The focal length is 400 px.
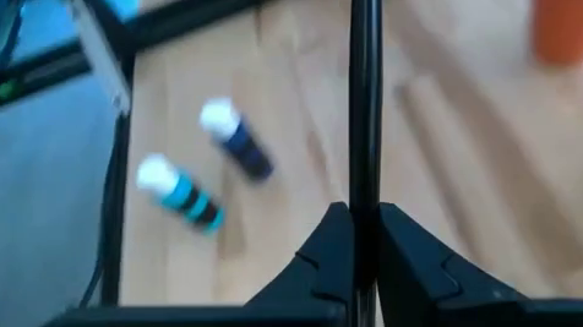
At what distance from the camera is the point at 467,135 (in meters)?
0.36

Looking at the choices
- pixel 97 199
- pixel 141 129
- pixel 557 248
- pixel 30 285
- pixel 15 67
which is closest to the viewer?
pixel 557 248

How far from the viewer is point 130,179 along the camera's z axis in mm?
476

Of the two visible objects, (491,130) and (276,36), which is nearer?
(491,130)

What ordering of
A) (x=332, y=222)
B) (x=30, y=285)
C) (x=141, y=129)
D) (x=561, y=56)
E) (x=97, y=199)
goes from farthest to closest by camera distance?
(x=30, y=285)
(x=141, y=129)
(x=97, y=199)
(x=561, y=56)
(x=332, y=222)

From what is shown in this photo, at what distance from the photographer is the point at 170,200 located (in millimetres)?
346

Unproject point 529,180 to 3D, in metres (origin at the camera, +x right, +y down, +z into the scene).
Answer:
(0.204, 0.015, 0.323)

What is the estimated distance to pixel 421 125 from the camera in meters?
0.39

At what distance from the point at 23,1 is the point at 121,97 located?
119.79 inches

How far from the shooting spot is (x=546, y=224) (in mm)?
301

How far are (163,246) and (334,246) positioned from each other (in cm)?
36.9

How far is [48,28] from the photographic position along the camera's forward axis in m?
2.59

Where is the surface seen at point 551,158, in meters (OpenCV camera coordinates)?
(0.227, -0.004, 0.325)

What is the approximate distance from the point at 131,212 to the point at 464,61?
395mm

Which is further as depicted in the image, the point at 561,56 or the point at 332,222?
the point at 561,56

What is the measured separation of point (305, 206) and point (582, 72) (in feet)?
0.98

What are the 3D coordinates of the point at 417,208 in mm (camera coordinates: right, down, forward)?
(111, 40, 344)

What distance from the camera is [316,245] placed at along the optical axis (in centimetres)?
7.7

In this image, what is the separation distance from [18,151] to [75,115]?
30.6cm

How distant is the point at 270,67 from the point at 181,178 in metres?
0.21

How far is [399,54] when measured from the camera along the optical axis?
440mm

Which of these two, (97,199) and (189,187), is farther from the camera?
(97,199)

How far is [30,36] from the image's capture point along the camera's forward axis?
2.63 m
